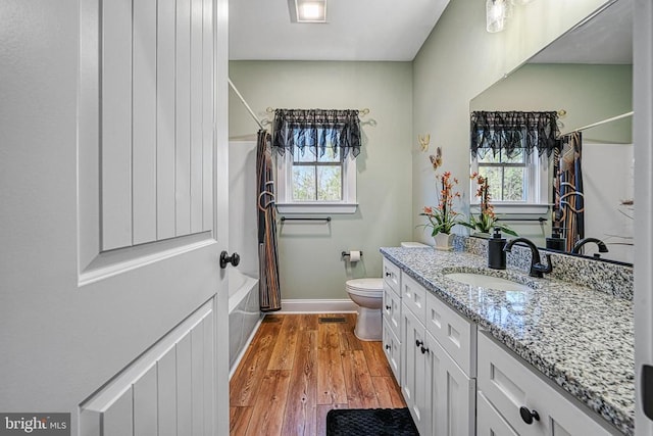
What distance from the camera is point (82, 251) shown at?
447 mm

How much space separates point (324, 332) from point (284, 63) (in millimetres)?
2714

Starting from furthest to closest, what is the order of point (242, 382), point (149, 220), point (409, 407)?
point (242, 382) > point (409, 407) > point (149, 220)

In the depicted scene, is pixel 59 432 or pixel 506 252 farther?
pixel 506 252

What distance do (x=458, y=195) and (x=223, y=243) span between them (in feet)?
5.78

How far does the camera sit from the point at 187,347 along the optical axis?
77cm

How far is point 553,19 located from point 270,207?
2304 millimetres

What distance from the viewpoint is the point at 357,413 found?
157cm

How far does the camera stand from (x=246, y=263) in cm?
292

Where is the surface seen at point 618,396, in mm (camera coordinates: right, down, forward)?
(474, 289, 468)

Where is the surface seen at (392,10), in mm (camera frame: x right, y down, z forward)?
(518, -1631, 2275)

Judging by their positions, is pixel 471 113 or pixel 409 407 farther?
pixel 471 113

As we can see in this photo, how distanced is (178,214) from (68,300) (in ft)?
1.10

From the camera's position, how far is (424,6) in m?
2.24

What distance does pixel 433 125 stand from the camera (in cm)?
260

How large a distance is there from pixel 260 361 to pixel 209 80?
1.90 m

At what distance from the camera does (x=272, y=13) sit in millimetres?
2322

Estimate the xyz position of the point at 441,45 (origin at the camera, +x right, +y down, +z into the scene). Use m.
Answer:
(0.94, -1.42, 2.38)

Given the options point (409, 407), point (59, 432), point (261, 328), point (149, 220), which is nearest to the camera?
point (59, 432)

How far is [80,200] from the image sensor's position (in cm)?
45

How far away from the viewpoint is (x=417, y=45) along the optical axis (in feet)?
9.09

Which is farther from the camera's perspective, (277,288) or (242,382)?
(277,288)

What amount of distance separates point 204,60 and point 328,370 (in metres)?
1.93
